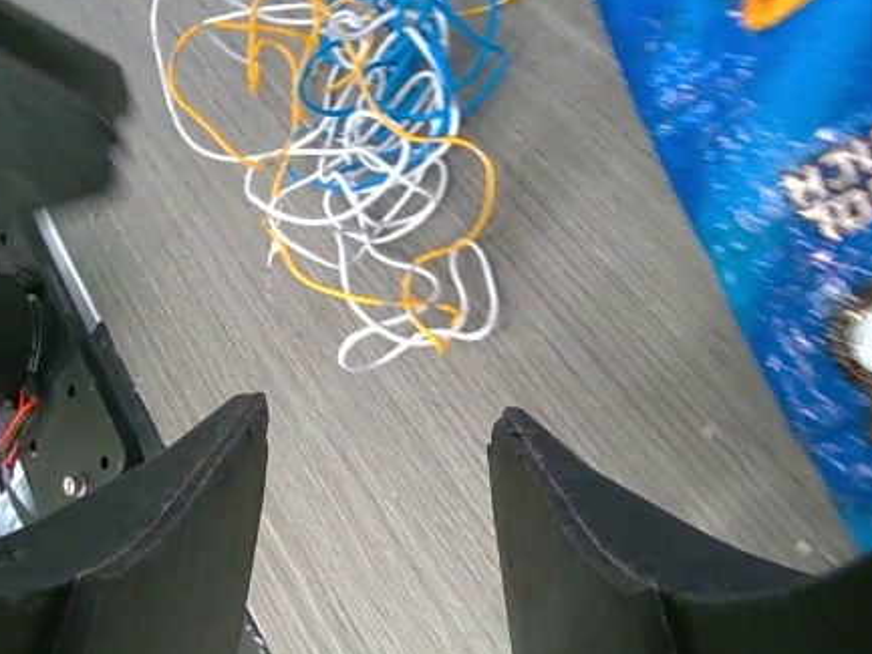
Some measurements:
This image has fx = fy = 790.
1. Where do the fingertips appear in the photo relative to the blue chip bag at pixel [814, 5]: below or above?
Below
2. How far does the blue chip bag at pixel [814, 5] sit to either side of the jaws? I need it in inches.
Right 3.7 inches
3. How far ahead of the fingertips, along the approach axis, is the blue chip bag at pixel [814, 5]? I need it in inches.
3.2 inches
